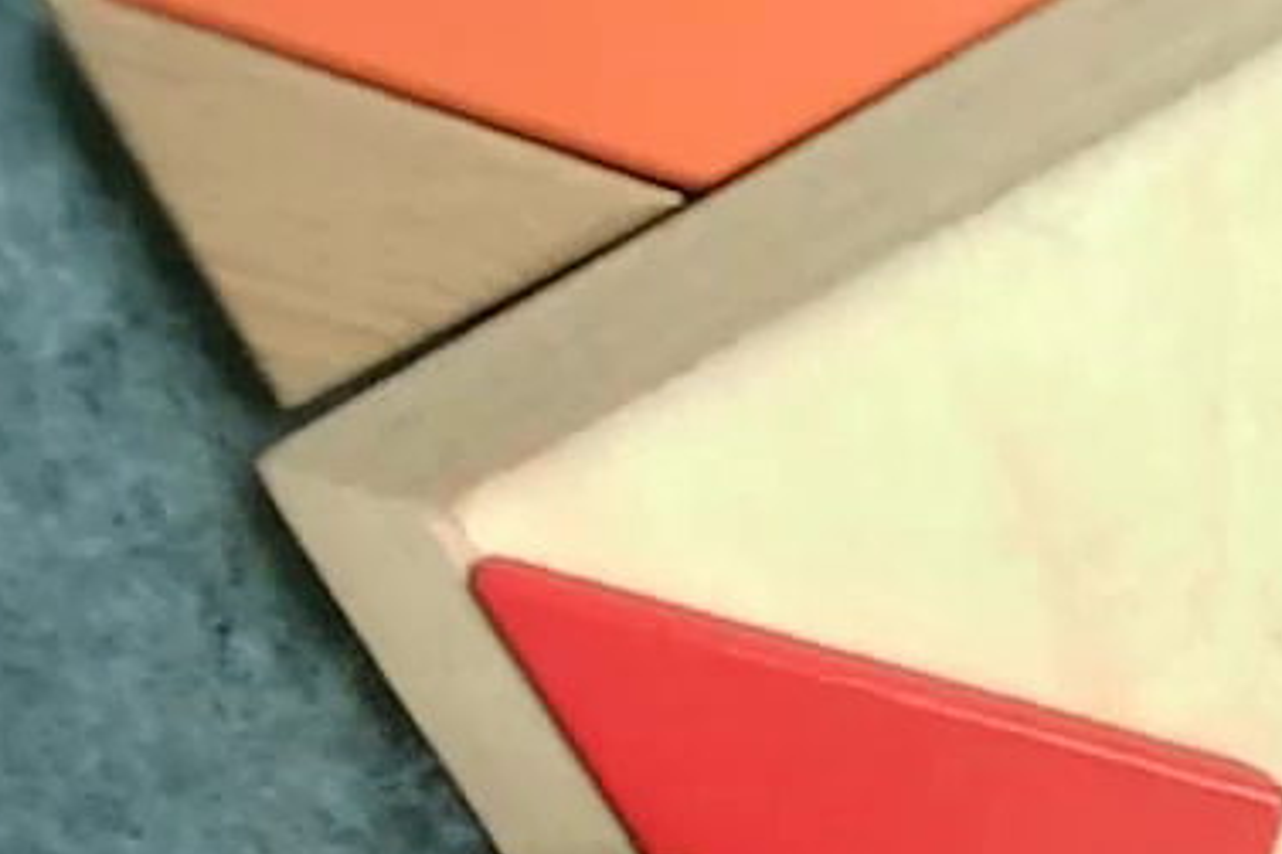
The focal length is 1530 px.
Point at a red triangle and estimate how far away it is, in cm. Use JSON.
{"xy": [936, 828], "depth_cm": 13.0}
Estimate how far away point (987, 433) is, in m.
0.125
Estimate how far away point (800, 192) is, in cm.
11.4
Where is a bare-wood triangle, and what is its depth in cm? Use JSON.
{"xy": [324, 216], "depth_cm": 11.3}
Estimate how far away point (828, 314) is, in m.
0.121
